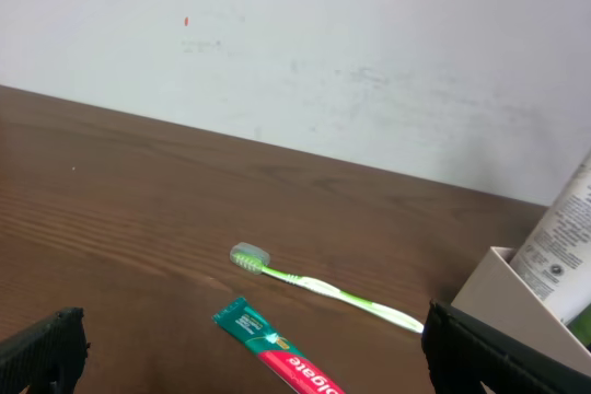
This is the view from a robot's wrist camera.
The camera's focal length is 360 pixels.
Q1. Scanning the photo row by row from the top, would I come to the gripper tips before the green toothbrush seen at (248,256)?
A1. No.

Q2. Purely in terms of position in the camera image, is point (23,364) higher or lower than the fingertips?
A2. Point (23,364) is lower in the camera image.

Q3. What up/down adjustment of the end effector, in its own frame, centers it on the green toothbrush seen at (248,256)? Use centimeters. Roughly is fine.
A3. 14 centimetres down.

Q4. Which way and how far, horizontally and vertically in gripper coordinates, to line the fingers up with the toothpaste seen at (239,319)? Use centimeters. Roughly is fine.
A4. 1 centimetre left; 14 centimetres down.

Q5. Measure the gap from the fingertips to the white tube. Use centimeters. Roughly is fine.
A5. 26 centimetres.

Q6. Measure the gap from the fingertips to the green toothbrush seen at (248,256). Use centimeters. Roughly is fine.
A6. 26 centimetres.

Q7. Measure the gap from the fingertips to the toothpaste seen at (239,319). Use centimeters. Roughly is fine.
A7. 21 centimetres.

